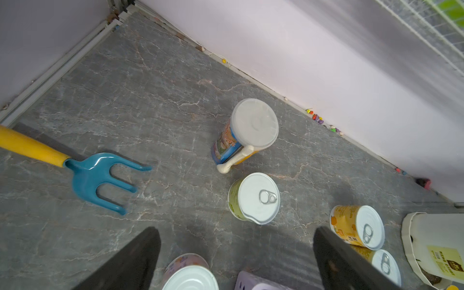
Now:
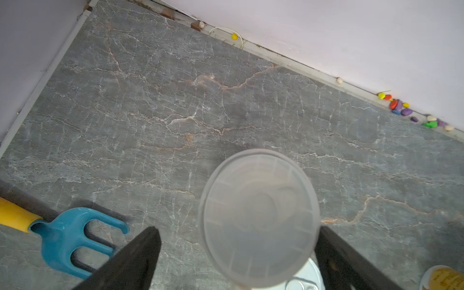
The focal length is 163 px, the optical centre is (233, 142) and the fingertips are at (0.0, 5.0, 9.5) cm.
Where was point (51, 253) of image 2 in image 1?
[80, 186]
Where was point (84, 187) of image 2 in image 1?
[110, 140]
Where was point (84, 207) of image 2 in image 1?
[110, 153]
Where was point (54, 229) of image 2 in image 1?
[82, 168]
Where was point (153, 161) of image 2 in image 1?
[167, 128]
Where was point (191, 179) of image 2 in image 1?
[194, 143]
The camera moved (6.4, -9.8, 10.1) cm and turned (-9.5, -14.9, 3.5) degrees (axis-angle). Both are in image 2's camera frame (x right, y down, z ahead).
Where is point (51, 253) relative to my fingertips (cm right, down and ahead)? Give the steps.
Match in image 1: (80, 186)
Lens distortion: small
Without the rotation = (80, 186) rotated by (9.5, 14.9, -3.5) degrees = (150, 159)
Shift in x = 150 - 51 = 99 px
Pixels from centre = 150 - 233 = -83 px
Depth = (focal length * move right - pixels from centre * move ahead) / shift = (163 * 6.4 - (-83) * 10.1) / 99 = (1043.2 - (-838.3)) / 99 = 1881.5 / 99 = 19.0 cm
Right of the camera: about -21.3 cm
Down from the camera: about 12.1 cm
Offset = (right, down, depth) - fingertips = (-21.3, 12.1, 19.0) - (0.0, 5.0, 9.5) = (-21.3, 7.1, 9.5) cm
Is that point where the fingertips would close? no
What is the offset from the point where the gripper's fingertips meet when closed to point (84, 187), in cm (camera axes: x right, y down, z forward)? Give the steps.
Match in image 1: (110, 140)
Lens distortion: small
Without the rotation = (110, 140) rotated by (9.5, 14.9, -3.5) degrees = (165, 120)
Shift in x = 165 - 84 = 81 px
Pixels from centre = 165 - 233 = -68 px
Depth = (focal length * move right - pixels from centre * move ahead) / shift = (163 * 6.4 - (-68) * 10.1) / 81 = (1043.2 - (-686.8)) / 81 = 1730 / 81 = 21.4 cm
Right of the camera: about -19.7 cm
Down from the camera: about 5.5 cm
Offset = (right, down, depth) - fingertips = (-19.7, 5.5, 21.4) - (0.0, 5.0, 9.5) = (-19.7, 0.5, 11.9) cm
Is that point where the fingertips would close? no
